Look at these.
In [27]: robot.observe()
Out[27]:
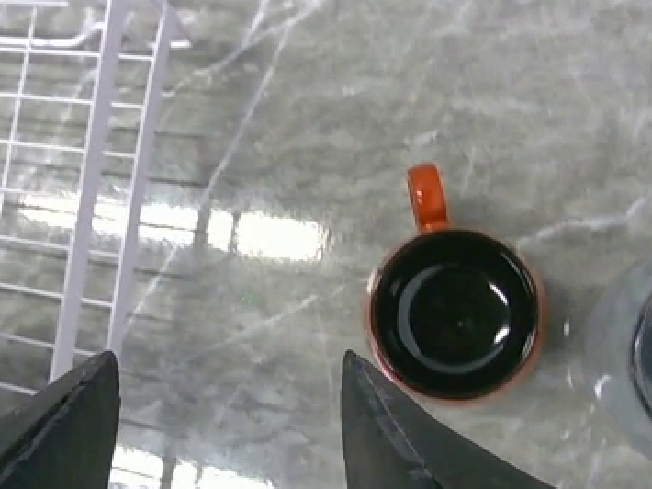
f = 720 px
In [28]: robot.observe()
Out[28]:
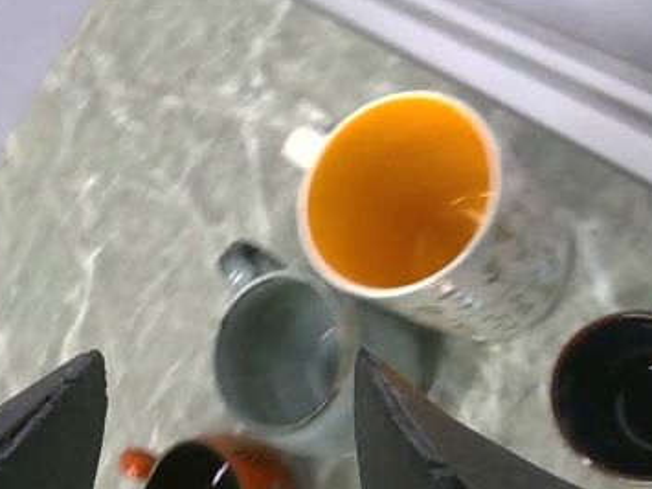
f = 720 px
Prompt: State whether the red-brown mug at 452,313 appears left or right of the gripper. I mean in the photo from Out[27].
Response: It's right for the red-brown mug at 452,313.

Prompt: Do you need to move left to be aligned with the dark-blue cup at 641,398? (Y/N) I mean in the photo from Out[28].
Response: N

